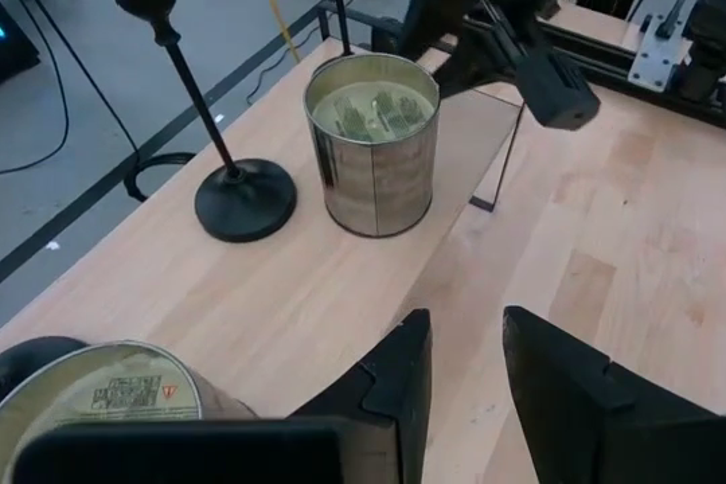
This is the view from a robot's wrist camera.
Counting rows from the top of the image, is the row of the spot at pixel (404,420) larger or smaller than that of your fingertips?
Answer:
Larger.
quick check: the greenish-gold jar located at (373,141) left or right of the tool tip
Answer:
Left.
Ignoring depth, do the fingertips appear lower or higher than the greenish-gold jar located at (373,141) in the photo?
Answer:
Lower.
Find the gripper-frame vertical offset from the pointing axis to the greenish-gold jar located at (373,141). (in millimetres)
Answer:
Up 29 millimetres.
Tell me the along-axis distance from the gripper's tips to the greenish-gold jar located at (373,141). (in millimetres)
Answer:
137 millimetres.
